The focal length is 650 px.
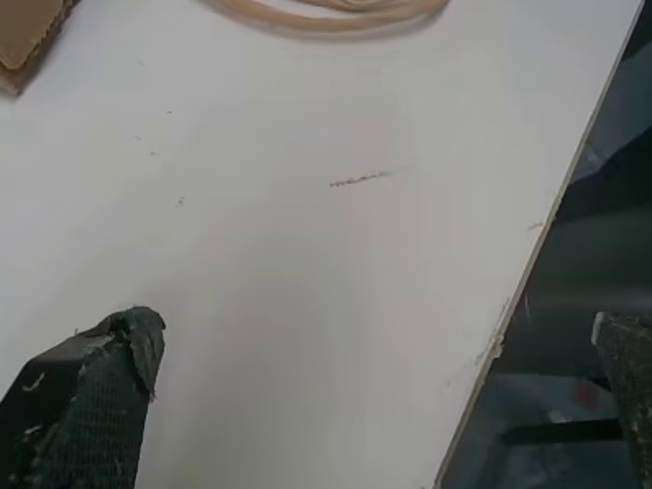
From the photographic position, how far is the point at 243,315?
0.132m

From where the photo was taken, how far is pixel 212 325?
129 millimetres

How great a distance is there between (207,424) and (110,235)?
0.044 m

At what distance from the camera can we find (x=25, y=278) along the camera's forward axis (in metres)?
0.124

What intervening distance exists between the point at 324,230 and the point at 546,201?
61 millimetres

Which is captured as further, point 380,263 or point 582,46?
point 582,46

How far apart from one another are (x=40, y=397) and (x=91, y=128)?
0.285ft

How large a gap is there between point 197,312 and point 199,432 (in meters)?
0.024

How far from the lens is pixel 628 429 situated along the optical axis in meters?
0.092

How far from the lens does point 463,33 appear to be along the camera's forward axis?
0.186m

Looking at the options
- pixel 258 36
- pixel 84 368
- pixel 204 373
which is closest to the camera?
pixel 84 368

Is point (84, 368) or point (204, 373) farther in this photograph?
point (204, 373)

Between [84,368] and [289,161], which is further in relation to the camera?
[289,161]

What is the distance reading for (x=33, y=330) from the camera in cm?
12.0

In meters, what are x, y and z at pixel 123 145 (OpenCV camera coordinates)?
(-0.045, -0.022, 0.144)

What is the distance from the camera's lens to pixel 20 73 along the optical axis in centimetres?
14.6

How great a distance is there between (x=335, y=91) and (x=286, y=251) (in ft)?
0.158

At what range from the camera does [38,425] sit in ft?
0.219

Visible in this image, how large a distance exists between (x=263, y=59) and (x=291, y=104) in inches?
0.59

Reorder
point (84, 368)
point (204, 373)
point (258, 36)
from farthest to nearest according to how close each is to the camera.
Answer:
1. point (258, 36)
2. point (204, 373)
3. point (84, 368)

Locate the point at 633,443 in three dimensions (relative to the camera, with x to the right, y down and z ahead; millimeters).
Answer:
(44, 29, 90)

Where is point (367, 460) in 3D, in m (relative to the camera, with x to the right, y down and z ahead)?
(0.008, 0.043, 0.125)

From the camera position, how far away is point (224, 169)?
14.7 centimetres
